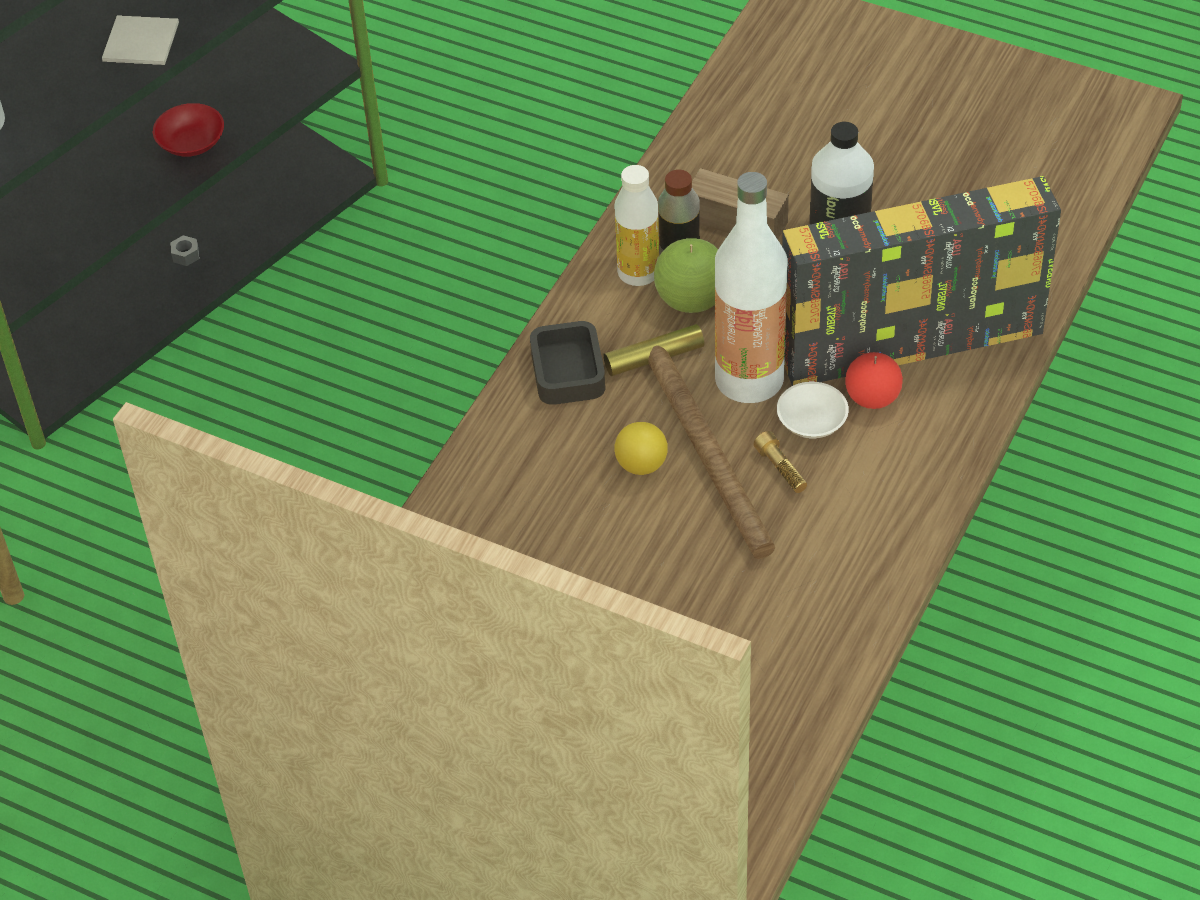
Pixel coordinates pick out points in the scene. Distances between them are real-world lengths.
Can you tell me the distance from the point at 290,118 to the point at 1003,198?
4.270 ft

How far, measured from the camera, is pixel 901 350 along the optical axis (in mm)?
2793

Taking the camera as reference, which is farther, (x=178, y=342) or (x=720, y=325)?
(x=178, y=342)

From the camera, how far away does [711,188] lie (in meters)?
2.932

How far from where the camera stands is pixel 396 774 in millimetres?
2338

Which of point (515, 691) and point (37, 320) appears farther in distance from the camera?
point (37, 320)

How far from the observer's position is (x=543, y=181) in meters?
3.879

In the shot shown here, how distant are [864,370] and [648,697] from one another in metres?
0.802

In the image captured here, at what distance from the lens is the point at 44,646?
3.362 meters

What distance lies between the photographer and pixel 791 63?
3129 millimetres

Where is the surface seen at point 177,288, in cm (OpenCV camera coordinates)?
(-62.1, -23.7, 374.1)

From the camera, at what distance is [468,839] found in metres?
2.368

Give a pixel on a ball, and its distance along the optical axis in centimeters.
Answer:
[641,448], 268.5 centimeters

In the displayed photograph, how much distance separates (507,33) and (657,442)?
1566mm

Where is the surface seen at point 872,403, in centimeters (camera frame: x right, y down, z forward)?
(29.4, -5.0, 274.5)

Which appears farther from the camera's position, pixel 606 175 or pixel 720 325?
pixel 606 175

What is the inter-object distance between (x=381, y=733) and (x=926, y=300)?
0.821 meters

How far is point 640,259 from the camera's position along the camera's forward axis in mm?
2869
